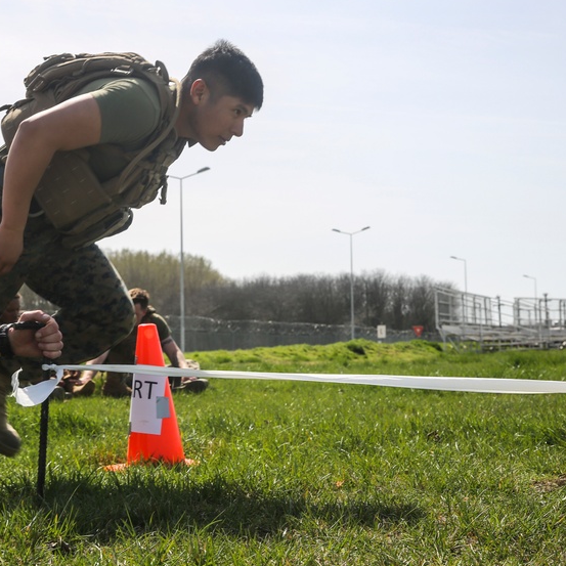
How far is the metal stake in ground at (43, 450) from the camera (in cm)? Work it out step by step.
Opposite edges: (45, 400), (39, 502)
True span ~ 39.7 cm
Span in the image = sqrt((45 - 39)**2 + (502 - 400)**2) = 102 px
Focal length ~ 860 px
Depth = focal length * true span / span in the image = 860 * 39.7 / 102 = 334.7 cm
